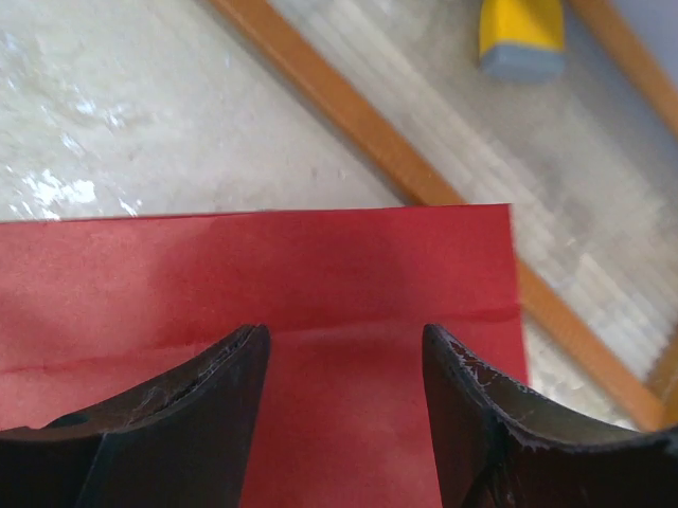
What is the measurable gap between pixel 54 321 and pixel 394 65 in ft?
0.696

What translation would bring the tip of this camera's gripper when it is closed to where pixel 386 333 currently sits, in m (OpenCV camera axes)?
(0.023, 0.015, 0.082)

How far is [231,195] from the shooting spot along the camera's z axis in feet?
0.759

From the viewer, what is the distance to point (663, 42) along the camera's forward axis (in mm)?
276

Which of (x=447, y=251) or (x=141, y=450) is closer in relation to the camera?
(x=141, y=450)

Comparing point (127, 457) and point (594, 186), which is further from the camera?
point (594, 186)

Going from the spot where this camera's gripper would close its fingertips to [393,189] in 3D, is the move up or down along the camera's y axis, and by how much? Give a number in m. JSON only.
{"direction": "up", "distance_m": 0.060}

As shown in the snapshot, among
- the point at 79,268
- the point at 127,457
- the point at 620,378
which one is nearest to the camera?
the point at 127,457

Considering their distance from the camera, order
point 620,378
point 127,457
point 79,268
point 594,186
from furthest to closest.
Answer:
point 594,186
point 620,378
point 79,268
point 127,457

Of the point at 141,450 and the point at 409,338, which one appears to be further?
the point at 409,338

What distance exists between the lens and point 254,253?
0.222 m

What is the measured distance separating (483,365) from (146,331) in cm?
15.9

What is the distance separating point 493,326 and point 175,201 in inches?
6.89

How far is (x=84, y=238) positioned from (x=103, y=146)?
0.145ft

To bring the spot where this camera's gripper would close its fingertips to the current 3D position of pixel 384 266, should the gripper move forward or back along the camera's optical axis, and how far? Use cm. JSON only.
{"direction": "forward", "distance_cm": 8.3}

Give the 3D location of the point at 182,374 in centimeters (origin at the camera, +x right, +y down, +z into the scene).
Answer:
(-3.3, 2.6, 9.9)

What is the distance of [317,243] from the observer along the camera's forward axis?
227 millimetres

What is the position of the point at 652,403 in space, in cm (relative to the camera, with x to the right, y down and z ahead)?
(19.8, 9.5, 27.4)

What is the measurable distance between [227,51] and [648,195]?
0.945ft

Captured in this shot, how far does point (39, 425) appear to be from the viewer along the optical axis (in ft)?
0.647

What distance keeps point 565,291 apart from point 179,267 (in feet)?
0.754

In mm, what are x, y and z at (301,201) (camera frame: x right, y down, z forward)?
(-19, -27, 241)

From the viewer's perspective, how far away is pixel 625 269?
0.297 meters

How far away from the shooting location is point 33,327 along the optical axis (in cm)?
19.8

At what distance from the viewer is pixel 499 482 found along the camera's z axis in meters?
0.065

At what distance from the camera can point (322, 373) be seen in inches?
8.73

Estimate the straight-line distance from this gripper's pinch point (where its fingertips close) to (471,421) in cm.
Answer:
7.2
